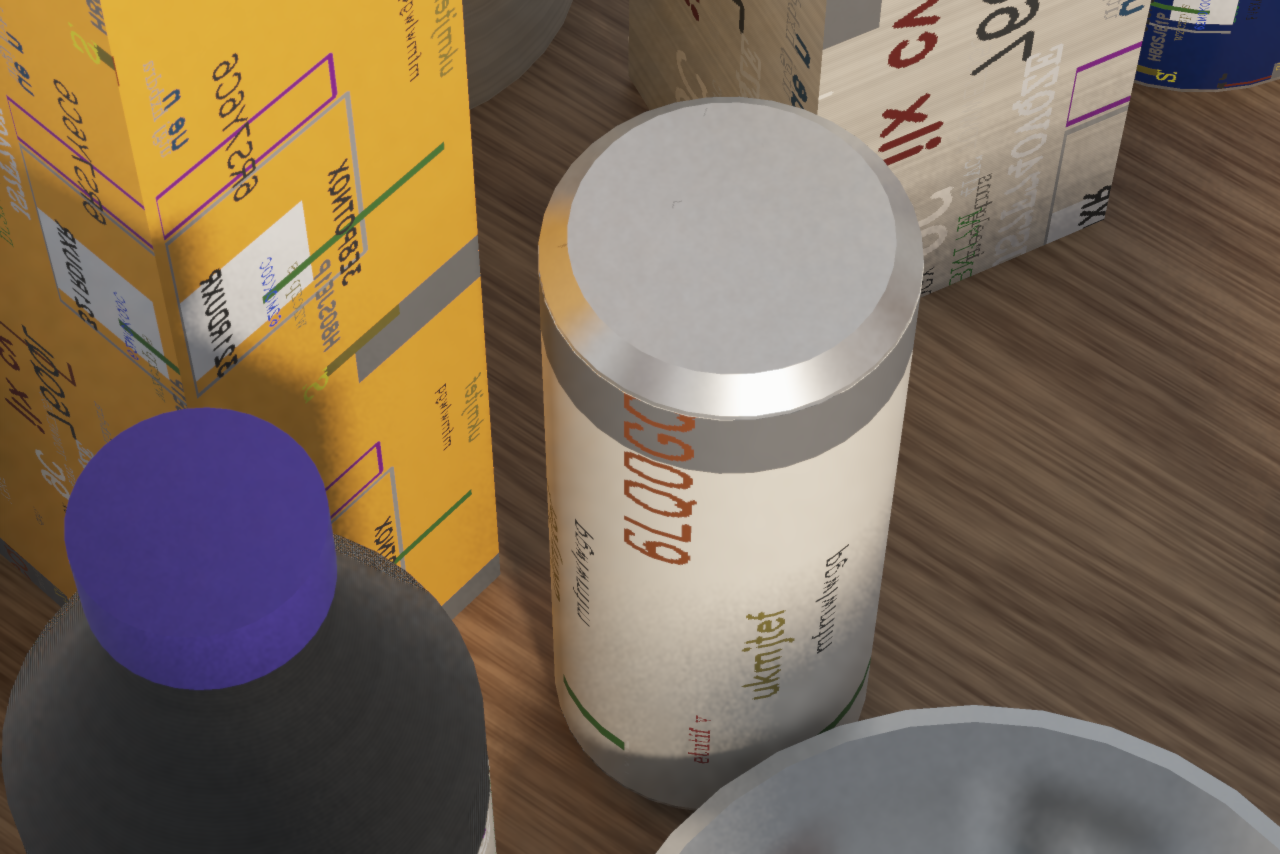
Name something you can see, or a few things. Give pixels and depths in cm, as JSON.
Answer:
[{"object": "can", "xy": [720, 433], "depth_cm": 45.2}]

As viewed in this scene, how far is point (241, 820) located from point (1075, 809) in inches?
7.17

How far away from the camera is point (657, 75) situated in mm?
620

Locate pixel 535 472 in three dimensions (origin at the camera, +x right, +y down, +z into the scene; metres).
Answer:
(-0.018, 0.008, 0.594)

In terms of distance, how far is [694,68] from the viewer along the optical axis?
1.961ft

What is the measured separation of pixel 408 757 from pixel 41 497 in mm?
148

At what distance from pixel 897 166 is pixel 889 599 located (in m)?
0.07

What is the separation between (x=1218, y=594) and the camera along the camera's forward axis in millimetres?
582

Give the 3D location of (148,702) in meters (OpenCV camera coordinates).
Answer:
(-0.058, 0.032, 0.393)

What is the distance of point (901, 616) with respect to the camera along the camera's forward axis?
57.9 centimetres

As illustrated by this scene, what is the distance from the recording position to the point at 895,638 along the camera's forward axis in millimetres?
577

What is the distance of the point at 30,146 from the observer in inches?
16.95

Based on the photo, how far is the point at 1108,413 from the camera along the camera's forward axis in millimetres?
601

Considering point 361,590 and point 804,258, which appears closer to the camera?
point 361,590

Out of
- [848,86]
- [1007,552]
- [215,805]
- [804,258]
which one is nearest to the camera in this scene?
[215,805]

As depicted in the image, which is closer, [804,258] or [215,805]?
[215,805]

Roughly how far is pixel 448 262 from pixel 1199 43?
0.622ft

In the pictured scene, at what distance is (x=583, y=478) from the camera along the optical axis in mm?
481
